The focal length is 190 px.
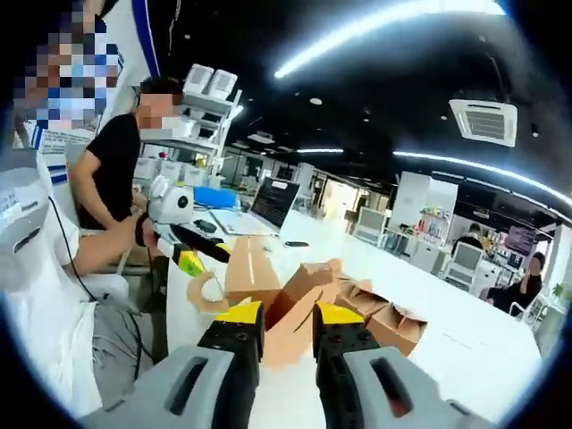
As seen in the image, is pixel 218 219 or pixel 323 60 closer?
pixel 218 219

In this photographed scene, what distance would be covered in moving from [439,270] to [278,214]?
3.171 m

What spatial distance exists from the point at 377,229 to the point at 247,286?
9.223 feet

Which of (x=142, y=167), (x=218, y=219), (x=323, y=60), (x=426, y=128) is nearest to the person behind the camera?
(x=218, y=219)

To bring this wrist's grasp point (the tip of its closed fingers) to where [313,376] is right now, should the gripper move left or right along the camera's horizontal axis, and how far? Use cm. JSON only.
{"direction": "right", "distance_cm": 2.4}

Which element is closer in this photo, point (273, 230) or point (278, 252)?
point (278, 252)

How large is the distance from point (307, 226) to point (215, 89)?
2.047 m

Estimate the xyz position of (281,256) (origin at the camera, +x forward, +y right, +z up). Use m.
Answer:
(0.645, -0.028, -0.140)

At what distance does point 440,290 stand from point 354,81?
2730mm

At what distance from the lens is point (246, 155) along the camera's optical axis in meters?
5.855

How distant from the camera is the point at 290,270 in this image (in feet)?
1.799

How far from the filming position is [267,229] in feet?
2.908

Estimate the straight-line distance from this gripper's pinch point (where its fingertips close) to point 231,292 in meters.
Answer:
0.161

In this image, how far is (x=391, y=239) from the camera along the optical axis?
3.740m

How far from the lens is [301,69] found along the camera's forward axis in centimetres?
215.3

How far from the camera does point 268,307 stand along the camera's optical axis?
280 mm

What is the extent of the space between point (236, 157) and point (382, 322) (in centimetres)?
627.2

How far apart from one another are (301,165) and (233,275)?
5.606 metres

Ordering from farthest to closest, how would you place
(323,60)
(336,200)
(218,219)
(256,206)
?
(336,200) → (323,60) → (256,206) → (218,219)

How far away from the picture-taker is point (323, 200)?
5.624 metres

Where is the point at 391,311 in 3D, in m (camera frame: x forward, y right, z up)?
(0.270, 0.185, -0.172)

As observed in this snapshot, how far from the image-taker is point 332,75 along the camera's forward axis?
211.3cm

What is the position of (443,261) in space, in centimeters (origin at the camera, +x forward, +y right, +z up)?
(236.8, 267.1, -78.8)

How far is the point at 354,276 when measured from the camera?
0.611 m

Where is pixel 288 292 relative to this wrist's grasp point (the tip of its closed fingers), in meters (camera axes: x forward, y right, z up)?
(0.150, -0.013, -0.065)

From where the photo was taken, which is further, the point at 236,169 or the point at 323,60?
the point at 236,169

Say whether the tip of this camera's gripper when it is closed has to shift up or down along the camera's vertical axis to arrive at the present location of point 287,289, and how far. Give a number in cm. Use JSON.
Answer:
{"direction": "down", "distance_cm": 6.0}
